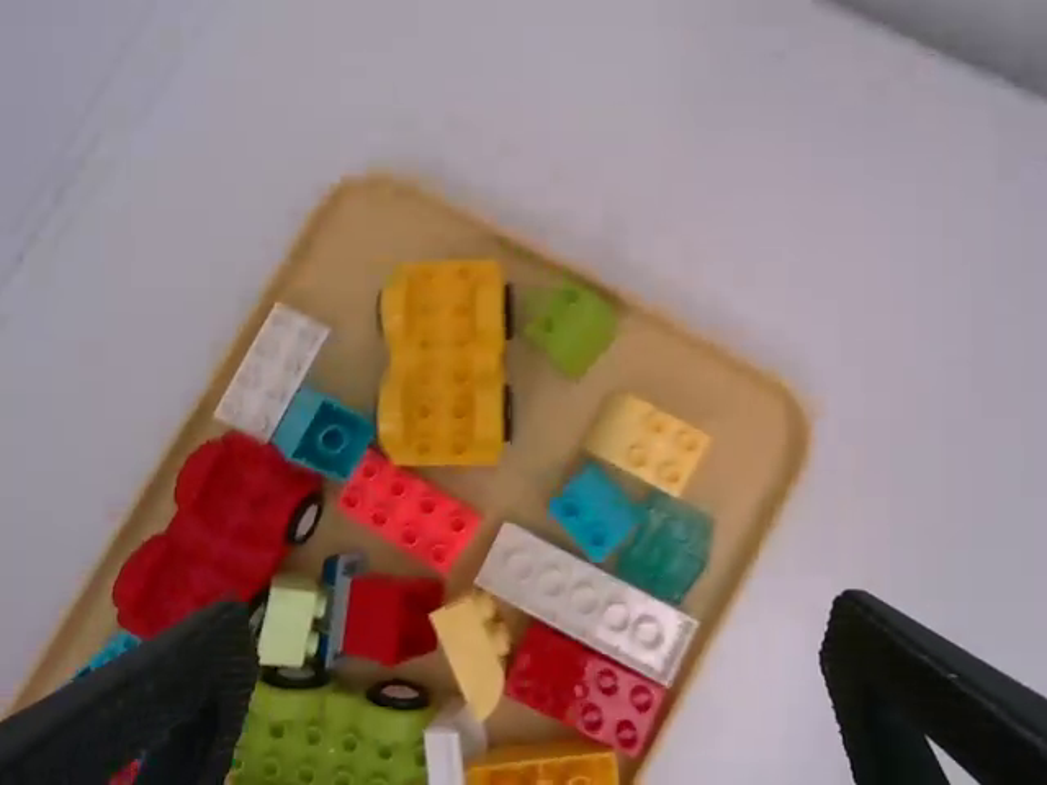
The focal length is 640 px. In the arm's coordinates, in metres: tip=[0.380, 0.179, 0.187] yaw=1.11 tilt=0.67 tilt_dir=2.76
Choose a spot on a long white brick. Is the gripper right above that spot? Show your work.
Long white brick: pixel (588, 601)
Where the gripper would land: (568, 568)
Error right in the picture ≈ 0.008 m
Error up in the picture ≈ -0.014 m
Picture right, in the arm's axes = (cos(yaw), sin(yaw)) = (cos(1.11), sin(1.11)) = (0.445, 0.896)
Picture up, in the arm's axes = (-sin(yaw), cos(yaw)) = (-0.896, 0.445)
Move = error right × picture right + error up × picture up = 0.008 × (0.445, 0.896) + (-0.014) × (-0.896, 0.445) = (0.016, 0.001) m
Goal = tip + move = (0.380, 0.179) + (0.016, 0.001) = (0.396, 0.180) m
Length of the move = √(0.016² + 0.001²) = 0.016 m
Lined up (within 0.02 m)? 0.016 < 0.02, so yes
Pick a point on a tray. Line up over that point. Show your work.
Tray: pixel (768, 429)
Where the gripper would land: (568, 568)
Error right in the picture ≈ 0.097 m
Error up in the picture ≈ 0.065 m
Picture right, in the arm's axes = (cos(yaw), sin(yaw)) = (cos(1.11), sin(1.11)) = (0.445, 0.896)
Picture up, in the arm's axes = (-sin(yaw), cos(yaw)) = (-0.896, 0.445)
Move = error right × picture right + error up × picture up = 0.097 × (0.445, 0.896) + 0.065 × (-0.896, 0.445) = (-0.015, 0.116) m
Goal = tip + move = (0.380, 0.179) + (-0.015, 0.116) = (0.365, 0.295) m
Length of the move = √((-0.015)² + 0.116²) = 0.117 m
Already lined up (within 0.02 m)? 0.117 ≥ 0.02, so no
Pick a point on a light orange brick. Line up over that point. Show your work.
Light orange brick: pixel (650, 444)
Where the gripper would land: (568, 568)
Error right in the picture ≈ 0.038 m
Error up in the picture ≈ 0.056 m
Picture right, in the arm's axes = (cos(yaw), sin(yaw)) = (cos(1.11), sin(1.11)) = (0.445, 0.896)
Picture up, in the arm's axes = (-sin(yaw), cos(yaw)) = (-0.896, 0.445)
Move = error right × picture right + error up × picture up = 0.038 × (0.445, 0.896) + 0.056 × (-0.896, 0.445) = (-0.033, 0.059) m
Goal = tip + move = (0.380, 0.179) + (-0.033, 0.059) = (0.347, 0.238) m
Length of the move = √((-0.033)² + 0.059²) = 0.068 m
Already lined up (within 0.02 m)? 0.068 ≥ 0.02, so no
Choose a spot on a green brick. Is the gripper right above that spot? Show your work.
Green brick: pixel (571, 324)
Where the gripper would land: (568, 568)
Error right in the picture ≈ 0.003 m
Error up in the picture ≈ 0.111 m
Picture right, in the arm's axes = (cos(yaw), sin(yaw)) = (cos(1.11), sin(1.11)) = (0.445, 0.896)
Picture up, in the arm's axes = (-sin(yaw), cos(yaw)) = (-0.896, 0.445)
Move = error right × picture right + error up × picture up = 0.003 × (0.445, 0.896) + 0.111 × (-0.896, 0.445) = (-0.098, 0.052) m
Goal = tip + move = (0.380, 0.179) + (-0.098, 0.052) = (0.282, 0.231) m
Length of the move = √((-0.098)² + 0.052²) = 0.111 m
Lined up (within 0.02 m)? 0.111 ≥ 0.02, so no
